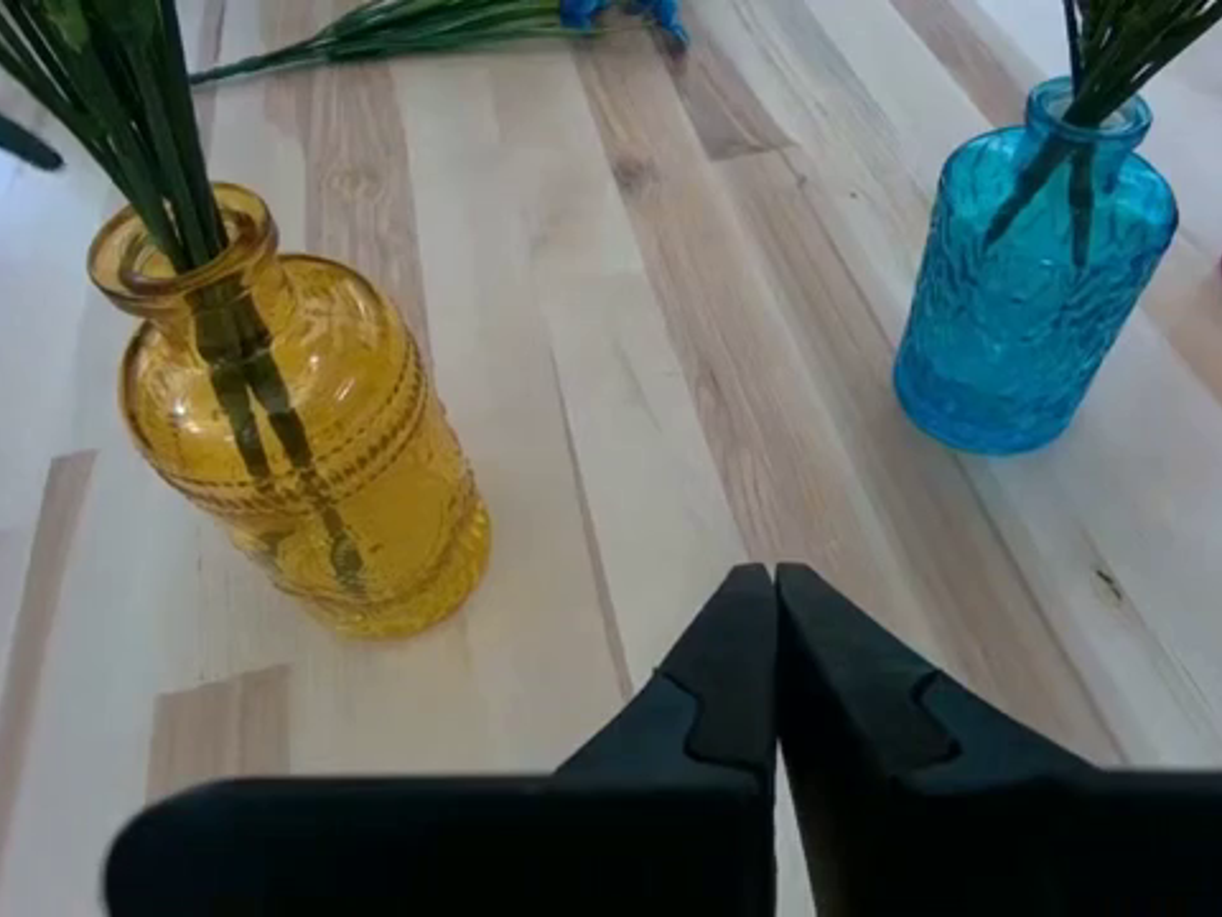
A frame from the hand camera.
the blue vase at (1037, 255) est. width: 59 mm
